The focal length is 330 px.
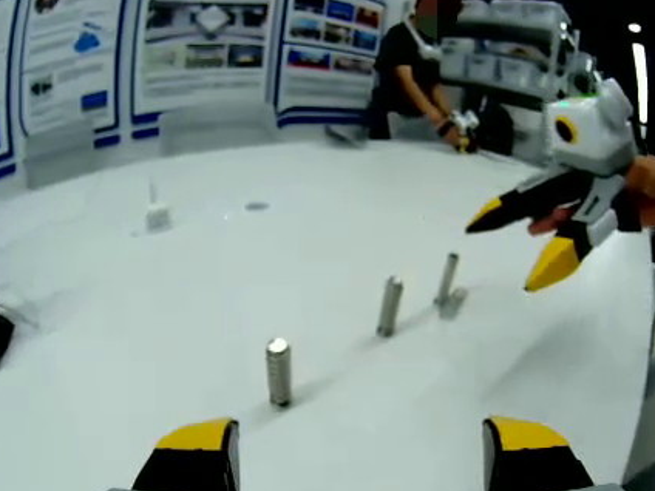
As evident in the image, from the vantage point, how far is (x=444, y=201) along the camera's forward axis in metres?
0.660

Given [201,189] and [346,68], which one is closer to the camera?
[201,189]

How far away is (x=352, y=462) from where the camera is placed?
17.0 centimetres

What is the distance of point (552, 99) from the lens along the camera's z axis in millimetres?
1694

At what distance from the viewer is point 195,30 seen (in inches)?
63.80

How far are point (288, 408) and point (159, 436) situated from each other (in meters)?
0.094

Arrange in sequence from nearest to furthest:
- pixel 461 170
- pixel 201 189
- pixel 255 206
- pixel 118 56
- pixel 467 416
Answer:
1. pixel 467 416
2. pixel 255 206
3. pixel 201 189
4. pixel 461 170
5. pixel 118 56

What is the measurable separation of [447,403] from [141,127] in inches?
84.58

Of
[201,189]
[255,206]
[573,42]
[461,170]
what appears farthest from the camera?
[573,42]

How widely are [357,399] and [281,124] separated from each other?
2.346m

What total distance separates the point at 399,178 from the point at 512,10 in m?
2.206

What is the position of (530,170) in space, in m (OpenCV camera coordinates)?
(0.961, -0.380, 1.329)

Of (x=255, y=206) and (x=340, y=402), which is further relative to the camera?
(x=255, y=206)

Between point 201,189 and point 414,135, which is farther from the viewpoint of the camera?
point 414,135

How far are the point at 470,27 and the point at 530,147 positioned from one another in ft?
3.833

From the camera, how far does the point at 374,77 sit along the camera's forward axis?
2.574 metres

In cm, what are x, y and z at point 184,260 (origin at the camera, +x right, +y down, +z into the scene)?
(-17.7, 1.6, 37.8)

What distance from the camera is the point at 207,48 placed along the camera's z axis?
5.684 ft

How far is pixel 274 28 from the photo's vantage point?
1.904 metres

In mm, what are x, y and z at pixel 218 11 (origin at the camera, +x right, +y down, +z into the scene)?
(-730, -1511, 1634)

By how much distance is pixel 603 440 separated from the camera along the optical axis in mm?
157

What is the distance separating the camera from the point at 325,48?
86.41 inches

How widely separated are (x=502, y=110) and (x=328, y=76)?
1.375 meters
